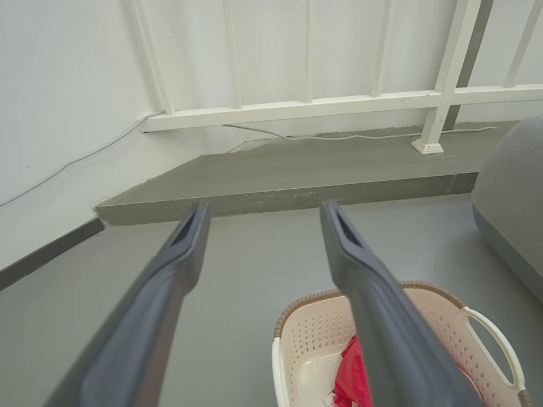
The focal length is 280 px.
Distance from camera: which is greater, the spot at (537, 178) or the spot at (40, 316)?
spot at (40, 316)
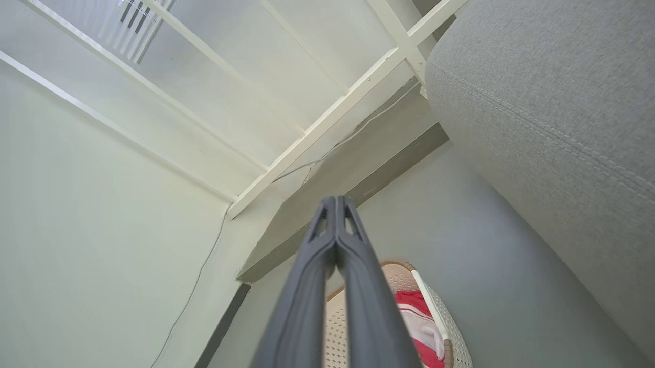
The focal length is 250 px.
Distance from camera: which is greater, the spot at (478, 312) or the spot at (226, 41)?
spot at (226, 41)
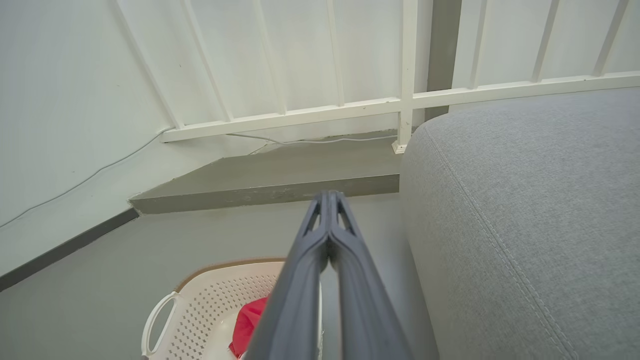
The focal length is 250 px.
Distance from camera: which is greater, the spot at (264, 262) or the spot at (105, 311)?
spot at (105, 311)
